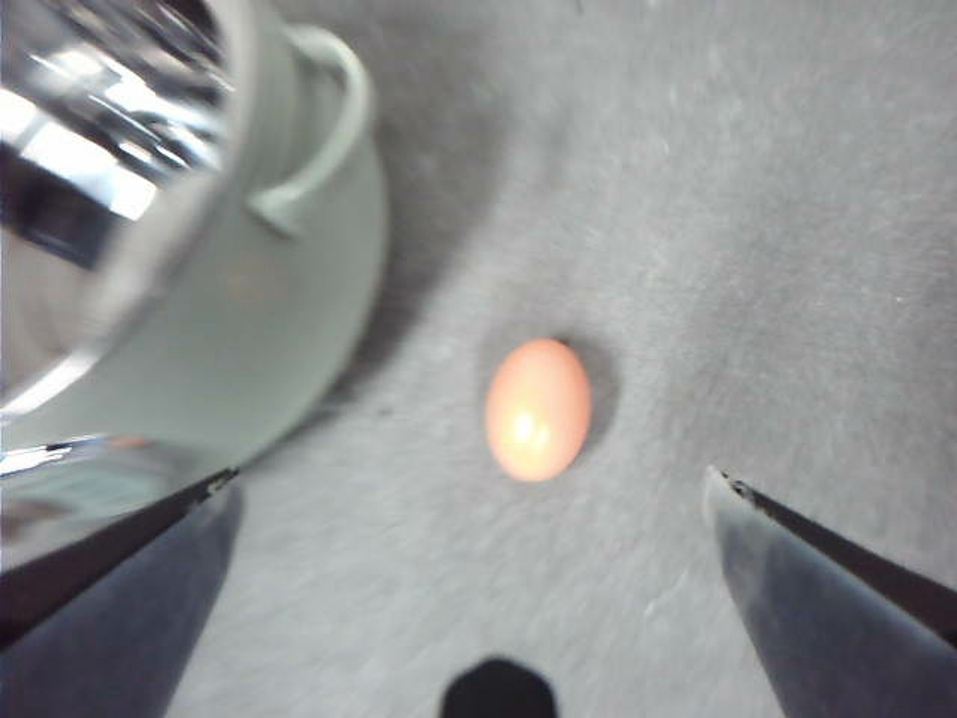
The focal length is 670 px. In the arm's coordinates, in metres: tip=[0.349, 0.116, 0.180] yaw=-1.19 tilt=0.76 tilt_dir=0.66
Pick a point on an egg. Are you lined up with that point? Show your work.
Egg: pixel (539, 409)
Spot straight below the gripper: (582, 549)
Error right in the image ≈ -0.011 m
Error up in the image ≈ 0.051 m
Image right, in the arm's axes = (cos(yaw), sin(yaw)) = (cos(-1.19), sin(-1.19)) = (0.372, -0.928)
Image up, in the arm's axes = (-sin(yaw), cos(yaw)) = (0.928, 0.372)
Move = error right * image right + error up * image up = -0.011 * (0.372, -0.928) + 0.051 * (0.928, 0.372) = (0.043, 0.029) m
New position = tip + move = (0.349, 0.116) + (0.043, 0.029) = (0.392, 0.145) m
Length of the move = sqrt(0.043^2 + 0.029^2) = 0.052 m
Lined up (within 0.02 m)? 0.052 >= 0.02, so no
